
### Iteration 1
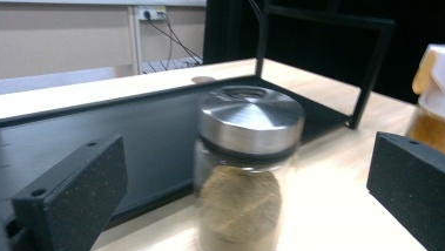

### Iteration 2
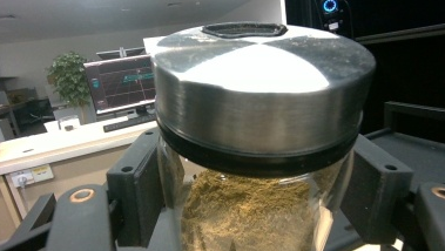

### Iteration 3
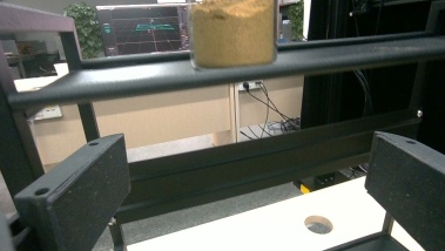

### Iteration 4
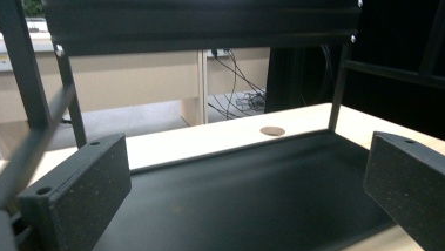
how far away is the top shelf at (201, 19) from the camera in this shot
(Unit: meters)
0.26 meters
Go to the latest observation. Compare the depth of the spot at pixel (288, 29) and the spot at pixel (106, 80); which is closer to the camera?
the spot at pixel (288, 29)
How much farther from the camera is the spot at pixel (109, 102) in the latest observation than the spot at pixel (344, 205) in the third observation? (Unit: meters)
1.00 meters
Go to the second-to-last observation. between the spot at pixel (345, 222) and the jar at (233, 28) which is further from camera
the spot at pixel (345, 222)
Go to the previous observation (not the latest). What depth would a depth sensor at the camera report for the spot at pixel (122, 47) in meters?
1.81 meters
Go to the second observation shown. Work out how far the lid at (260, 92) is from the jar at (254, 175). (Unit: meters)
0.02 meters
